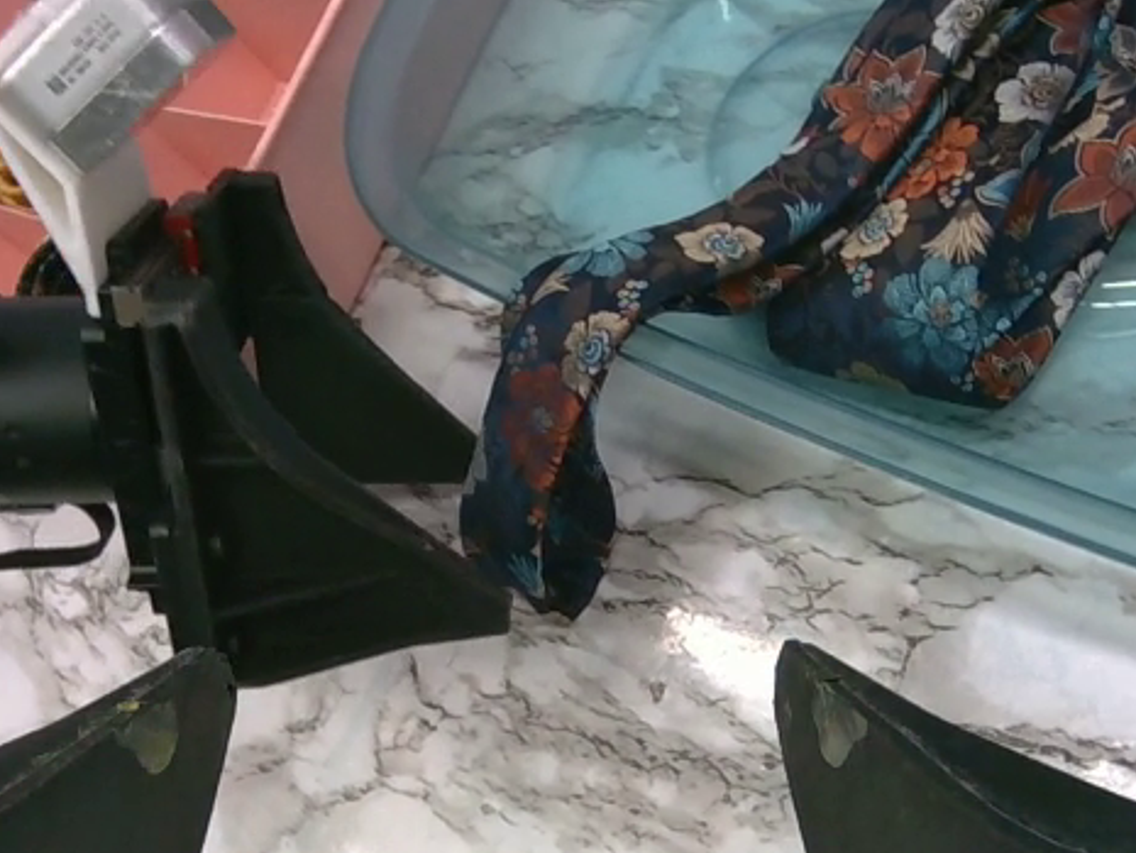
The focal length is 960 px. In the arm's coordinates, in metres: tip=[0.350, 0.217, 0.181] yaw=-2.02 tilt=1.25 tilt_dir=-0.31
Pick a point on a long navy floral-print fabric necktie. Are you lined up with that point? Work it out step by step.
Long navy floral-print fabric necktie: at (1022, 96)
Where the gripper would land, going straight down: (736, 774)
Offset right in the image ≈ 0.108 m
Offset up in the image ≈ 0.181 m
Image right, in the arm's axes = (cos(yaw), sin(yaw)) = (cos(-2.02), sin(-2.02)) = (-0.434, -0.901)
Image up, in the arm's axes = (-sin(yaw), cos(yaw)) = (0.901, -0.434)
Move = offset right × image right + offset up × image up = 0.108 × (-0.434, -0.901) + 0.181 × (0.901, -0.434) = (0.116, -0.176) m
Target = tip + move = (0.350, 0.217) + (0.116, -0.176) = (0.466, 0.041) m
Distance to move = √(0.116² + (-0.176)²) = 0.211 m
Lined up (within 0.02 m)? 0.211 ≥ 0.02, so no
